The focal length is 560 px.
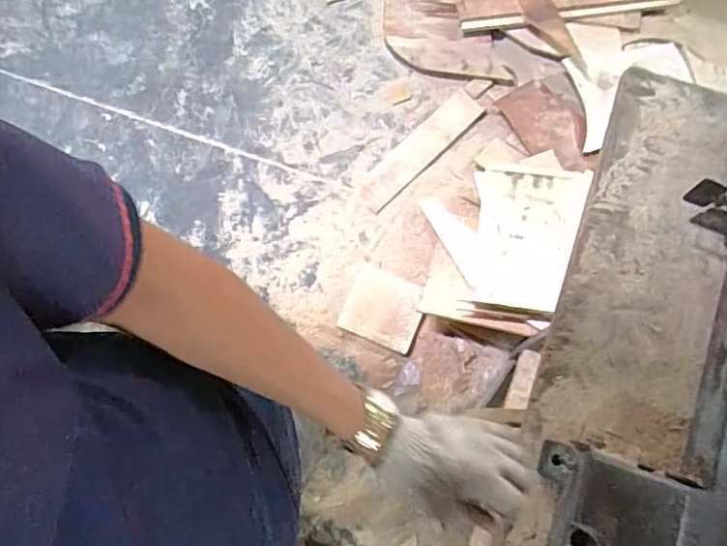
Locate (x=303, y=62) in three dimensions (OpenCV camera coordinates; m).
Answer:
(-0.168, -0.584, 1.542)

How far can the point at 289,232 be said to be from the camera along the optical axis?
4.726 feet

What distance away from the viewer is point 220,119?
60.08 inches

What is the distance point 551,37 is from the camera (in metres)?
1.413

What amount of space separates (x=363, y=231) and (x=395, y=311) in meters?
0.228

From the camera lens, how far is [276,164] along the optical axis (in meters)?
1.486

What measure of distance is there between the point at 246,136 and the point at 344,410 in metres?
1.203

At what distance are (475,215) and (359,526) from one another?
0.783 m

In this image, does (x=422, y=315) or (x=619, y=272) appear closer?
(x=619, y=272)

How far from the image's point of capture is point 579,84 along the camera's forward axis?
4.575 ft

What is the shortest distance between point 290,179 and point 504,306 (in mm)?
653

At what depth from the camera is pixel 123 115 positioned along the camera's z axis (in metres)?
1.538

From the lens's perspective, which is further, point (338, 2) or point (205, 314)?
point (338, 2)

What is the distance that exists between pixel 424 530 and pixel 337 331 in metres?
0.487

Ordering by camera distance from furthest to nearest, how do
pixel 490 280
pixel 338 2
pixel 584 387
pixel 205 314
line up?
1. pixel 338 2
2. pixel 490 280
3. pixel 584 387
4. pixel 205 314

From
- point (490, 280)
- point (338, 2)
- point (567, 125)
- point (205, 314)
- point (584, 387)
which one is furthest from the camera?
point (338, 2)

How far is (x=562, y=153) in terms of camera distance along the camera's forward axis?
1.412 metres

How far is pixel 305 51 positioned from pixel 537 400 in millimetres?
1251

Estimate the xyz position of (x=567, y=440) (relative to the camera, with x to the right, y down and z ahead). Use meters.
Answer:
(0.216, 0.177, 0.586)

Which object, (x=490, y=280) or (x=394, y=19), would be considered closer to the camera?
(x=490, y=280)

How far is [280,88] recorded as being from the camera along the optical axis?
1.531m

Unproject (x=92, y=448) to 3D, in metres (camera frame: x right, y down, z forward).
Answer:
(-0.146, 0.095, 0.300)

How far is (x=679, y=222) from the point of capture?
2.171ft
